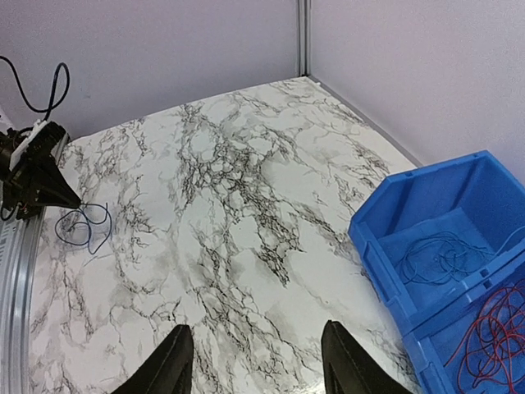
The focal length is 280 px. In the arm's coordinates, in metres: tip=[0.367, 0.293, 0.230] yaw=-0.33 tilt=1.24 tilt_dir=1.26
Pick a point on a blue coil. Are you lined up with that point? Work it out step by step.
Blue coil: at (439, 258)
Spot straight below the gripper: (268, 392)
Gap right in the picture ≈ 0.243 m
Gap up in the picture ≈ 0.138 m
Picture right, in the arm's axes = (cos(yaw), sin(yaw)) = (cos(-0.33), sin(-0.33)) = (0.946, -0.324)
Picture up, in the arm's axes = (-sin(yaw), cos(yaw)) = (0.324, 0.946)
Move = gap right × picture right + gap up × picture up = 0.243 × (0.946, -0.324) + 0.138 × (0.324, 0.946) = (0.275, 0.052) m
Target = tip + move = (0.367, 0.293) + (0.275, 0.052) = (0.642, 0.345) m
Length of the move = √(0.275² + 0.052²) = 0.280 m
Lined up (within 0.02 m)? 0.280 ≥ 0.02, so no
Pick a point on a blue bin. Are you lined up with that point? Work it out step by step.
Blue bin: at (385, 201)
Spot straight below the gripper: (268, 392)
Gap right in the picture ≈ 0.145 m
Gap up in the picture ≈ 0.181 m
Picture right, in the arm's axes = (cos(yaw), sin(yaw)) = (cos(-0.33), sin(-0.33)) = (0.946, -0.324)
Picture up, in the arm's axes = (-sin(yaw), cos(yaw)) = (0.324, 0.946)
Move = gap right × picture right + gap up × picture up = 0.145 × (0.946, -0.324) + 0.181 × (0.324, 0.946) = (0.196, 0.124) m
Target = tip + move = (0.367, 0.293) + (0.196, 0.124) = (0.563, 0.417) m
Length of the move = √(0.196² + 0.124²) = 0.232 m
Lined up (within 0.02 m)? 0.232 ≥ 0.02, so no
